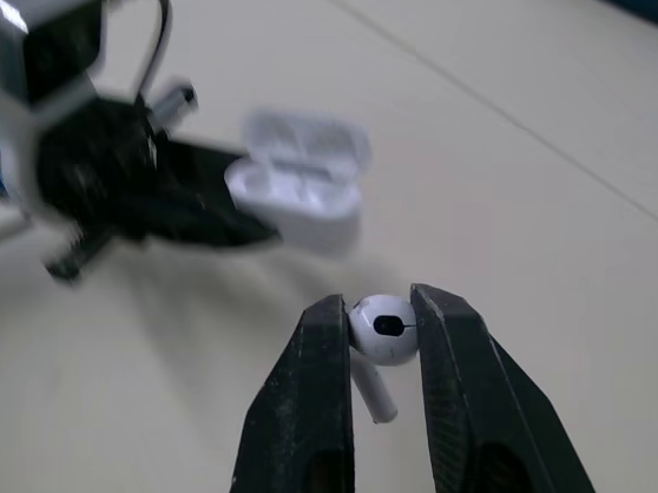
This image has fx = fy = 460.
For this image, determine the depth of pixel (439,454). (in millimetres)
72 millimetres.
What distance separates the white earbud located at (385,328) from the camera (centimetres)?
9.4 centimetres.
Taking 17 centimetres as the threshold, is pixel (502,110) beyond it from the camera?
Yep.
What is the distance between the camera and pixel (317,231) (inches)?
6.2 inches.
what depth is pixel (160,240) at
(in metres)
0.200 metres.
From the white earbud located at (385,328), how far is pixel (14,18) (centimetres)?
15.0 centimetres.
